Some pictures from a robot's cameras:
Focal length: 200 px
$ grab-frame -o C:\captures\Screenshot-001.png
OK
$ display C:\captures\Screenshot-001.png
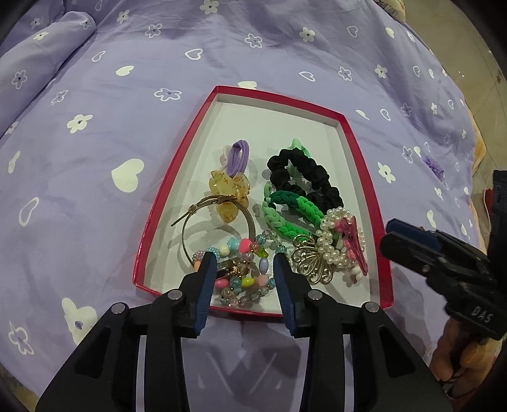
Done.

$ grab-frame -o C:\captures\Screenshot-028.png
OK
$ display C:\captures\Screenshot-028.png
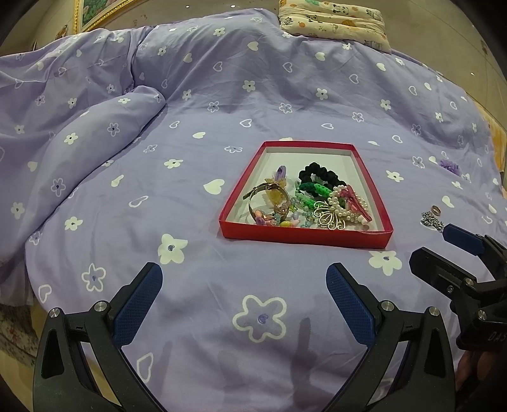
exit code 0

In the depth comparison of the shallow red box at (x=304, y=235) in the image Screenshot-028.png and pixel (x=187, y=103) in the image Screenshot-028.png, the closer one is the shallow red box at (x=304, y=235) in the image Screenshot-028.png.
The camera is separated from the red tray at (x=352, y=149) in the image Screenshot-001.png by 0.236 m.
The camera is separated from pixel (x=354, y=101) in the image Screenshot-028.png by 0.512 m.
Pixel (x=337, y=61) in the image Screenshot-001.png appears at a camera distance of 0.354 m.
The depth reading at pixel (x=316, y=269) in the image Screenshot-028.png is 0.171 m.
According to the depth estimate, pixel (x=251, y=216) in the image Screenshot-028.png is 0.274 m from the camera.
